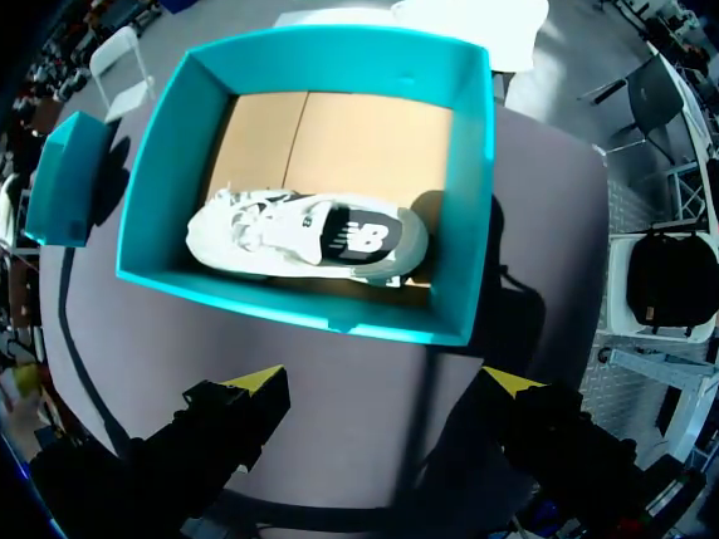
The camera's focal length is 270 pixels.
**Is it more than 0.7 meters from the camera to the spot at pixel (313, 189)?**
no

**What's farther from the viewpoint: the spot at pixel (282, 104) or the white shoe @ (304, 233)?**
That would be the spot at pixel (282, 104).

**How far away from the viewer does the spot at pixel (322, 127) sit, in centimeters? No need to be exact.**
Roughly 33 centimeters.

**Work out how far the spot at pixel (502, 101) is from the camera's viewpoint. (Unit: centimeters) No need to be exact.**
Depth: 105 centimeters.

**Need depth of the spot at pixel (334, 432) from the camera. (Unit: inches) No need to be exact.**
Roughly 13 inches.

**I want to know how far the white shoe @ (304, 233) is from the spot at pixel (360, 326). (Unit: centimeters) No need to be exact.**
The distance is about 9 centimeters.

